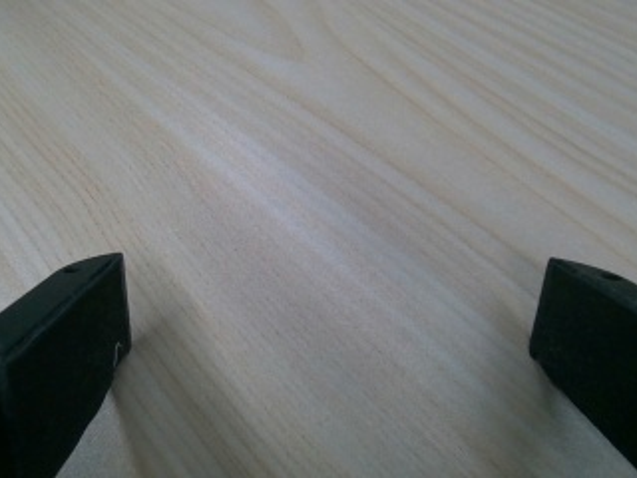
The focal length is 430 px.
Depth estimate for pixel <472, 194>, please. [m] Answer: 0.121 meters
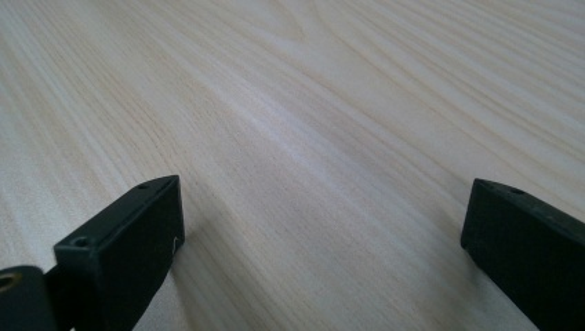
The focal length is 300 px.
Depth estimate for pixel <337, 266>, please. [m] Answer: 0.095 meters
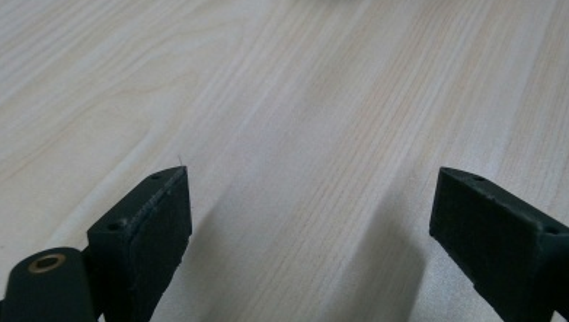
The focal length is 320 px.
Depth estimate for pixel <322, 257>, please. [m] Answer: 0.106 meters
